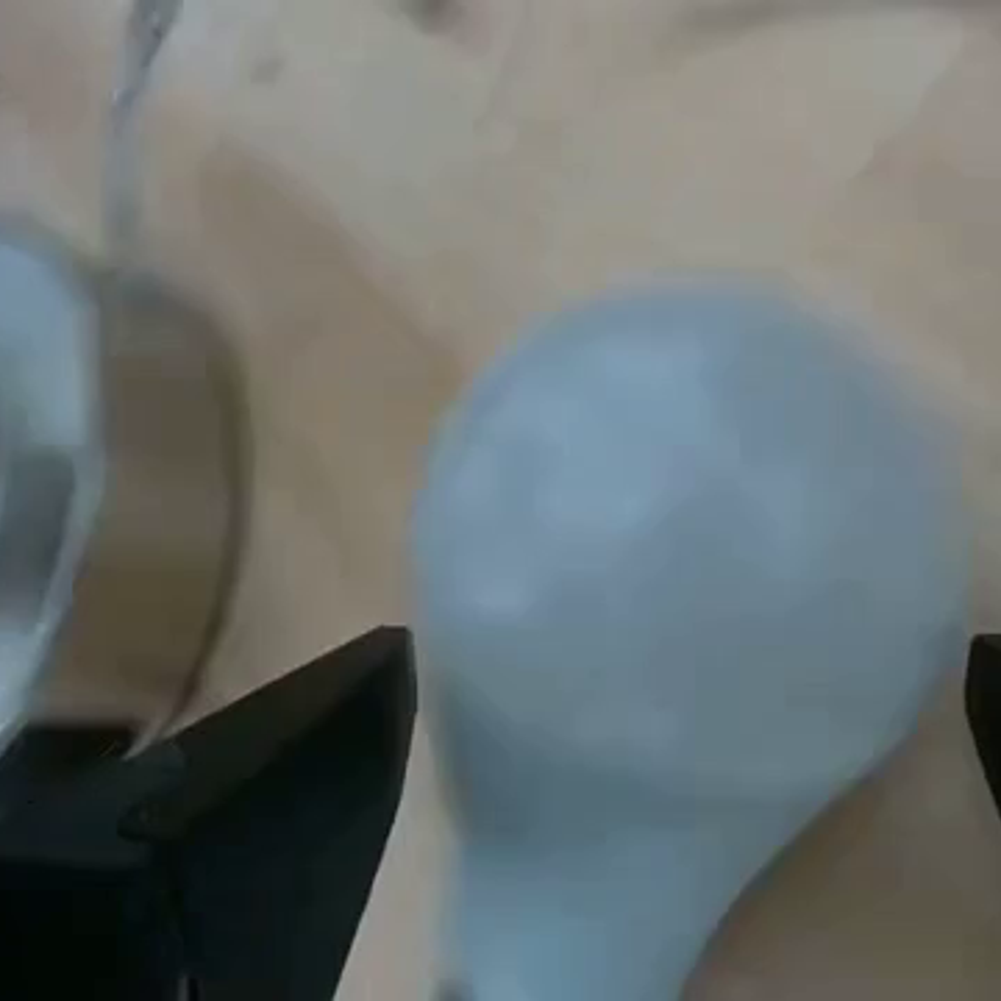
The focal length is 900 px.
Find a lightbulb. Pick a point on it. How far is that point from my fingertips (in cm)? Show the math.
Where the fingertips would meet: at (696, 657), depth ≈ 10.9 cm
Lightbulb: at (690, 532), depth ≈ 13.2 cm
Ahead = object depth - fingertip depth = 13.2 - 10.9 = 2.3 cm
Right of the fingertips ≈ 0.1 cm
Down from the fingertips ≈ -1.4 cm
Distance = sqrt(ahead^2 + right^2 + down^2) = sqrt(2.3^2 + 0.1^2 + (-1.4)^2) = 2.7 cm
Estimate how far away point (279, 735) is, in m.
0.073
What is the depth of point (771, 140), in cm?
14.6
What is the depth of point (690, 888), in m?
0.129
